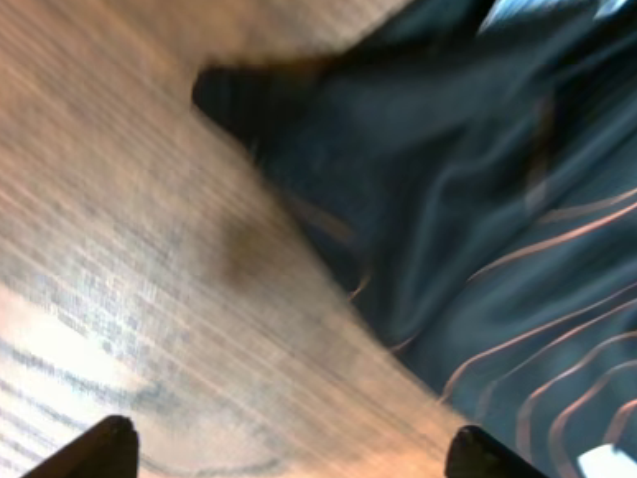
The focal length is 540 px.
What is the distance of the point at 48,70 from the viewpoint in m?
0.111

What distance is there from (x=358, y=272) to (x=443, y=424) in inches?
1.98

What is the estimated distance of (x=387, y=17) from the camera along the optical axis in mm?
113

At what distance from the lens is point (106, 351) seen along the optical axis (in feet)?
0.428

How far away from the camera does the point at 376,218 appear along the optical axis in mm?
125

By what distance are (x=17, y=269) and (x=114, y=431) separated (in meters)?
0.060

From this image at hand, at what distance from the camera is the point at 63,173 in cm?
11.7

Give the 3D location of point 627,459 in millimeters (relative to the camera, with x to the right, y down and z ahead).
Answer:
(87, 62, 151)

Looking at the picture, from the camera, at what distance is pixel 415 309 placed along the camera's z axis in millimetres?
131

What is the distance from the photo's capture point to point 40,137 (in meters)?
0.114

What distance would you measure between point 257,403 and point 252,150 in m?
0.065

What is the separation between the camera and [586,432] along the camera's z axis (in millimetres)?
147

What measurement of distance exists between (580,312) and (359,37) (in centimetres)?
8.6

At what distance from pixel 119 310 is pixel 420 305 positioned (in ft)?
0.241

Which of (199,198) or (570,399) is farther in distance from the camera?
(570,399)

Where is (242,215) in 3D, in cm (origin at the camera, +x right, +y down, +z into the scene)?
(-1.8, -0.5, 12.3)

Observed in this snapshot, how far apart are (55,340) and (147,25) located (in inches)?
3.05

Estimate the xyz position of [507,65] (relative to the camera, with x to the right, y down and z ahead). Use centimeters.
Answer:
(4.0, -3.7, 11.6)

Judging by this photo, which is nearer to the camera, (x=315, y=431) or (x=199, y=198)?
(x=199, y=198)

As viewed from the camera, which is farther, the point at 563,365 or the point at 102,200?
the point at 563,365

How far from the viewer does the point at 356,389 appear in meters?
0.138
